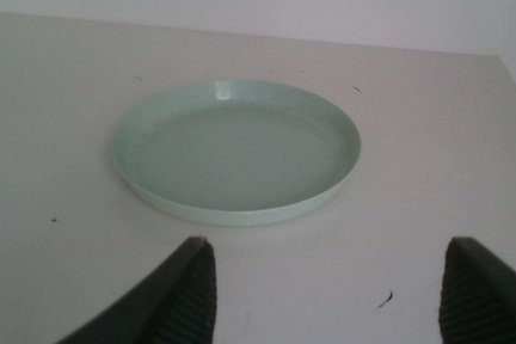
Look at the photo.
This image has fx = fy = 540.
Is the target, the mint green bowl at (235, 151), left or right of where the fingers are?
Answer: Left.
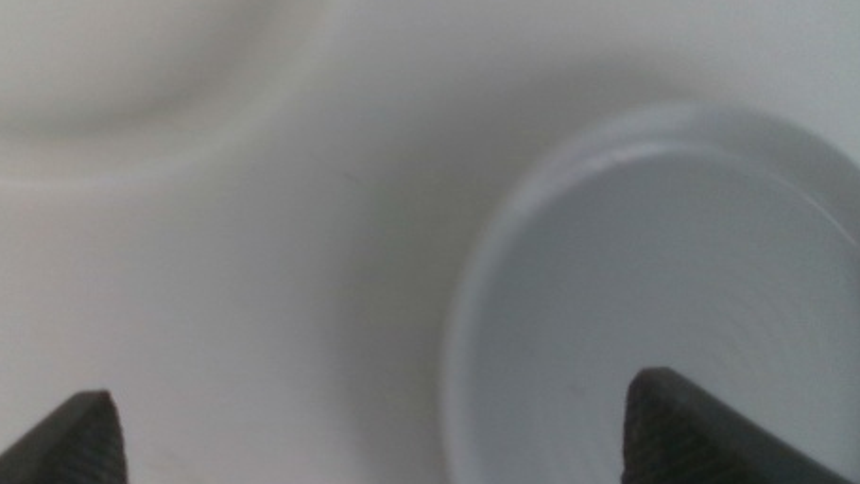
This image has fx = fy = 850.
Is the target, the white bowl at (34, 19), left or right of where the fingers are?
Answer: Left.
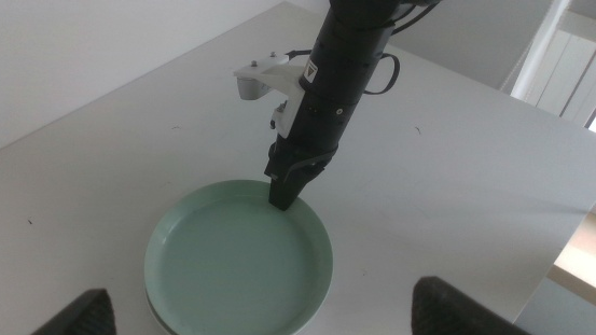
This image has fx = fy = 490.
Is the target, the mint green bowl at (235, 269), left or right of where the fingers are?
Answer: Left.
